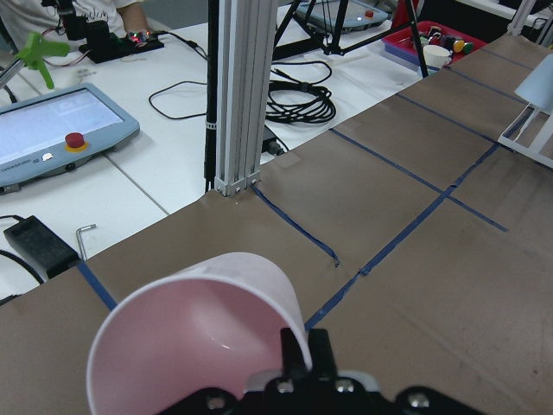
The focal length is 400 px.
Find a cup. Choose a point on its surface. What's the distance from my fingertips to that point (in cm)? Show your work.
Where the fingertips would meet: pixel (309, 353), depth ~ 16.0 cm
Cup: pixel (436, 55), depth ~ 107.6 cm
Ahead = object depth - fingertip depth = 107.6 - 16.0 = 91.6 cm
Right of the fingertips ~ 41.3 cm
Down from the fingertips ~ -47.0 cm
Straight-line distance = sqrt(ahead**2 + right**2 + down**2) = sqrt(91.6**2 + 41.3**2 + (-47.0)**2) = 110.9 cm
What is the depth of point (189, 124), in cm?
84.2
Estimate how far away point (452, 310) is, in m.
0.49
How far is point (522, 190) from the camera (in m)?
0.69
